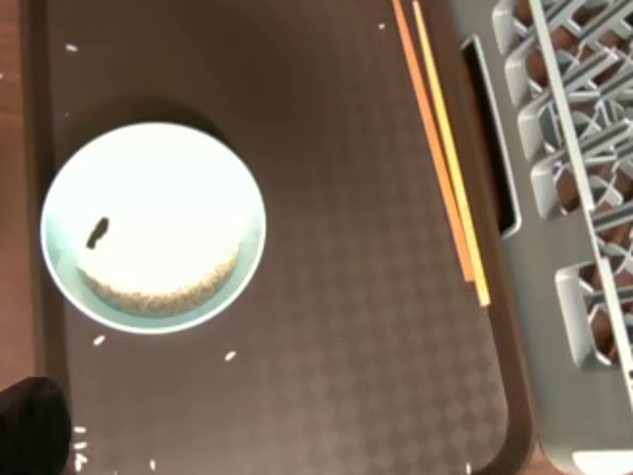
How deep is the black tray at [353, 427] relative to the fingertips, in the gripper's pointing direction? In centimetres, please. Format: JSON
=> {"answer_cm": 21.9}
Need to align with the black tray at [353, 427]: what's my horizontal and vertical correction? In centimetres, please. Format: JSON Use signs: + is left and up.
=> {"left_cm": 1.0, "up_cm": -23.9}
